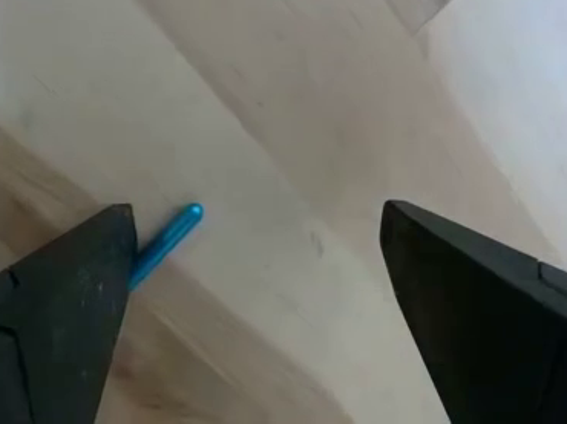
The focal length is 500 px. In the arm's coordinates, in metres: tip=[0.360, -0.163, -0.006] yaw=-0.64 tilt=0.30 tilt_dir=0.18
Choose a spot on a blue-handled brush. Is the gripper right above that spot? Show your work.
Blue-handled brush: at (170, 238)
Spot straight below the gripper: (265, 228)
Error right in the image ≈ -0.021 m
Error up in the image ≈ 0.000 m
Image right, in the arm's axes = (cos(yaw), sin(yaw)) = (cos(-0.64), sin(-0.64)) = (0.802, -0.597)
Image up, in the arm's axes = (-sin(yaw), cos(yaw)) = (0.597, 0.802)
Move = error right · image right + error up · image up = -0.021 · (0.802, -0.597) + 0.000 · (0.597, 0.802) = (-0.017, 0.013) m
New position = tip + move = (0.360, -0.163) + (-0.017, 0.013) = (0.343, -0.150) m
Distance to move = √((-0.017)² + 0.013²) = 0.021 m
Lined up (within 0.02 m)? 0.021 ≥ 0.02, so no
